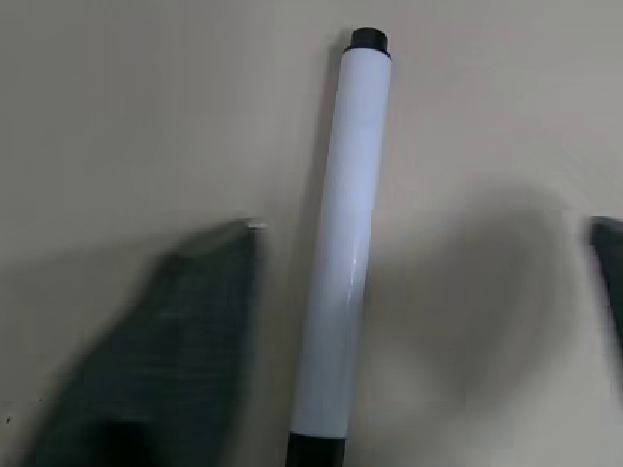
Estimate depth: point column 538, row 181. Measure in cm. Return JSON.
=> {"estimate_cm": 11.5}
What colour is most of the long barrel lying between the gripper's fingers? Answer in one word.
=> White
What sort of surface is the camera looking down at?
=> It is a plain, smooth, greyish-beige surface.
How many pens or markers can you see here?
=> Just one
